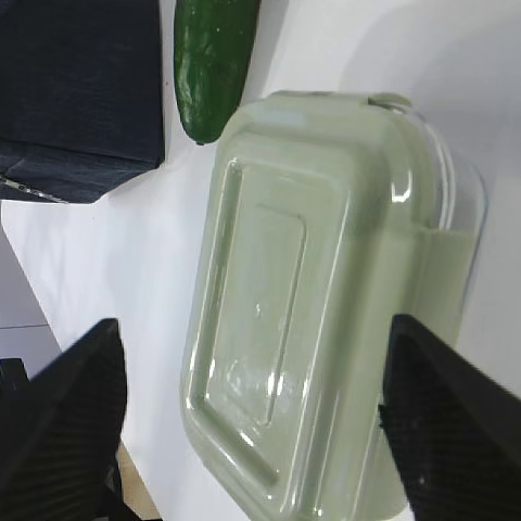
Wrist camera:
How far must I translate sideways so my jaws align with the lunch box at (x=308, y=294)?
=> Best guess: 2 centimetres to the right.
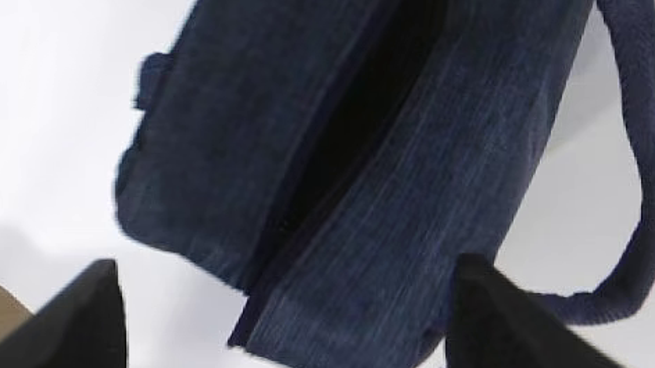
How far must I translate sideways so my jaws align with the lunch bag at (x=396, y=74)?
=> Best guess: 4 centimetres to the right.
